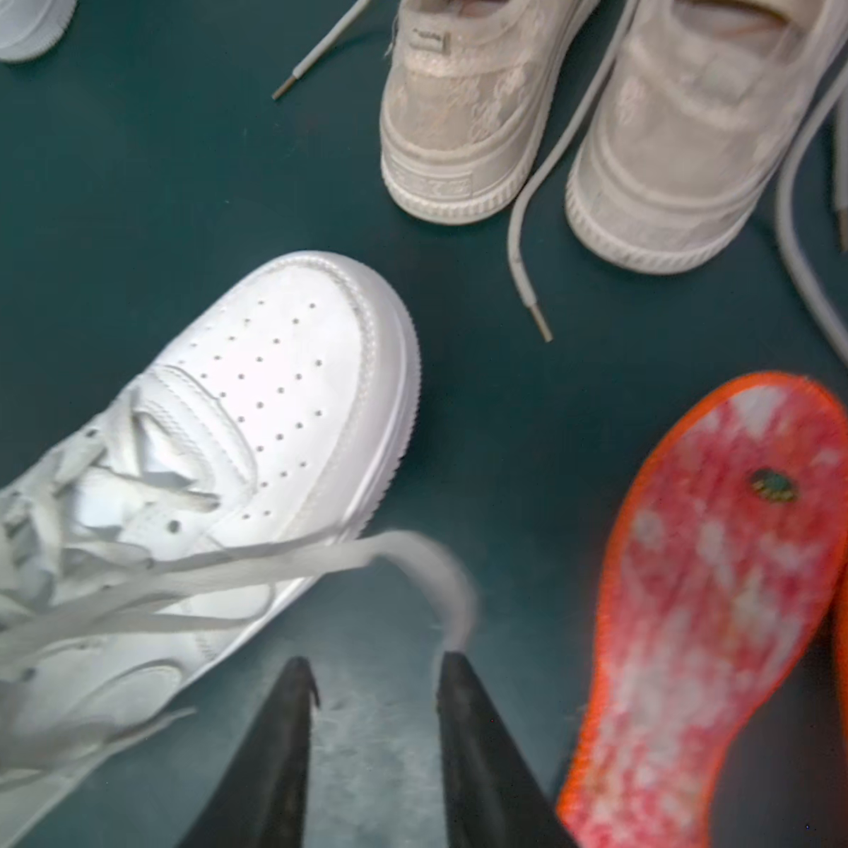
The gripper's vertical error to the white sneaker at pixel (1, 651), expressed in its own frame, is 1.1 in down.
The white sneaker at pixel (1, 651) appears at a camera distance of 5.3 in.
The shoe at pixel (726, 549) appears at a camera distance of 7.6 in.
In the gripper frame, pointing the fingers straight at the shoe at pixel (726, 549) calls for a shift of 5.7 in to the right and 1.7 in down.
